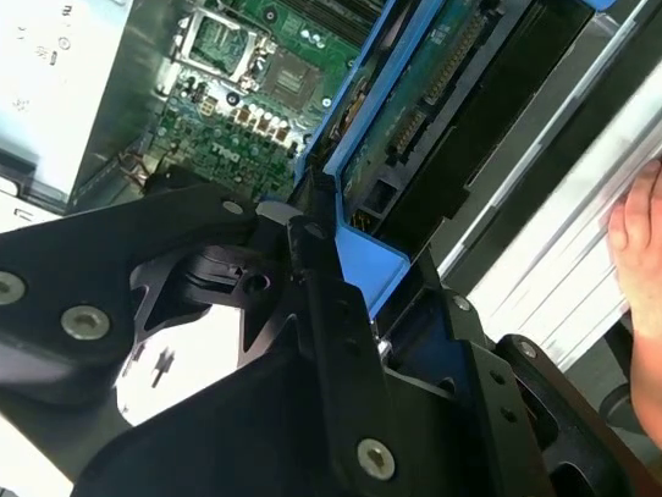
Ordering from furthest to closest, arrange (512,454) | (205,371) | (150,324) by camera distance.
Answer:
(205,371) → (150,324) → (512,454)

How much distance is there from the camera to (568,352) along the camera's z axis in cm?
58.1

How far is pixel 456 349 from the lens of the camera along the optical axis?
0.102 m

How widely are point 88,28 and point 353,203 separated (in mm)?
214

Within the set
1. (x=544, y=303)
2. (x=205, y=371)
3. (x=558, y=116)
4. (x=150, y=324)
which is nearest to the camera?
(x=150, y=324)

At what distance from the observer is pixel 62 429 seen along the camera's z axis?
0.208 ft

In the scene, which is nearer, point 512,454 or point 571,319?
point 512,454

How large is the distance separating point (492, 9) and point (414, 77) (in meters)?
0.026

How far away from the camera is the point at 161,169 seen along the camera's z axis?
41.5 centimetres

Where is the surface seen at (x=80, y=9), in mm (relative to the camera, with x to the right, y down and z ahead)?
(-133, -127, 255)

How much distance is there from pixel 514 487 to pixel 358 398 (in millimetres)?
27

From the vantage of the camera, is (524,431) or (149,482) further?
(524,431)

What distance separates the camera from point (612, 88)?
0.861 feet

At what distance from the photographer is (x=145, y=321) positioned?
0.096 metres

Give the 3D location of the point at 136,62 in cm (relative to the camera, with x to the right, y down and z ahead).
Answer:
(-12.5, -12.0, 31.0)

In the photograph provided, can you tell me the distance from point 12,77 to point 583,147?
32.7cm

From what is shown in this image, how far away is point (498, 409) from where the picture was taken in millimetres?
84

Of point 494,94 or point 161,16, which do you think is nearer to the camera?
point 494,94

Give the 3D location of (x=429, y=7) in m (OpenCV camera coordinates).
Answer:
(0.027, -0.067, 0.133)

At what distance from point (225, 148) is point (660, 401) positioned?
58.5 centimetres

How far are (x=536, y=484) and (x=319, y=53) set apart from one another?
1.256 feet

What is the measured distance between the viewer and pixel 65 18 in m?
0.257

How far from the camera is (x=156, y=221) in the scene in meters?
0.093
